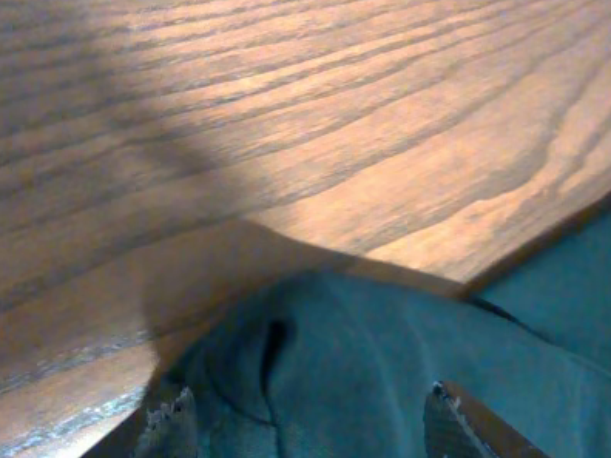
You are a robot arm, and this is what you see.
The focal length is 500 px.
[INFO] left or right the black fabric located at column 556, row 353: right
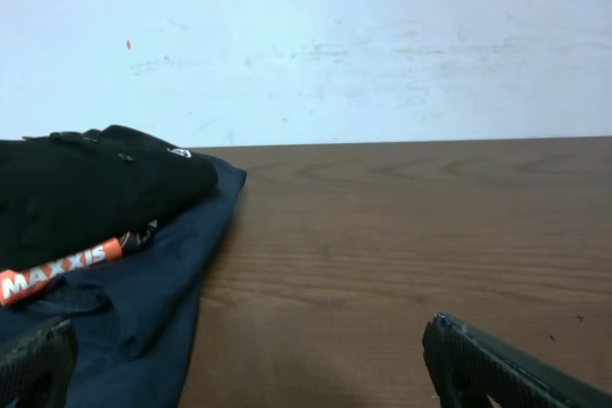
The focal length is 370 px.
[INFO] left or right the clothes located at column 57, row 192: left
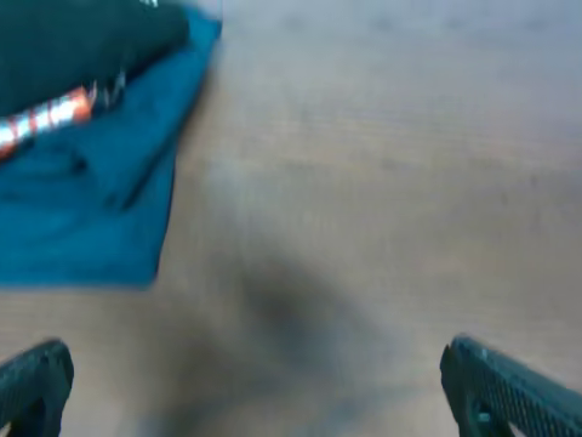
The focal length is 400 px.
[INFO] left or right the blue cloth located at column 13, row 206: left
